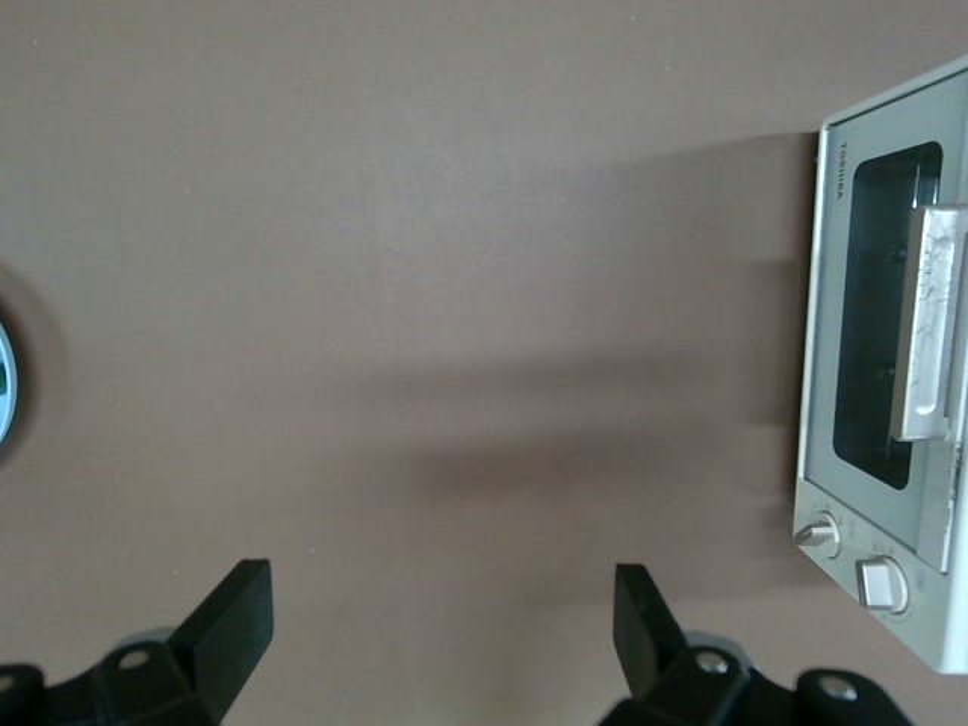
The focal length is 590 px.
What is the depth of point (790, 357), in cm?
52.2
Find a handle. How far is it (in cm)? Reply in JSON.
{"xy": [940, 227], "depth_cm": 31.7}
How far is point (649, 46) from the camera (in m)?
0.479
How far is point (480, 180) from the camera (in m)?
0.495
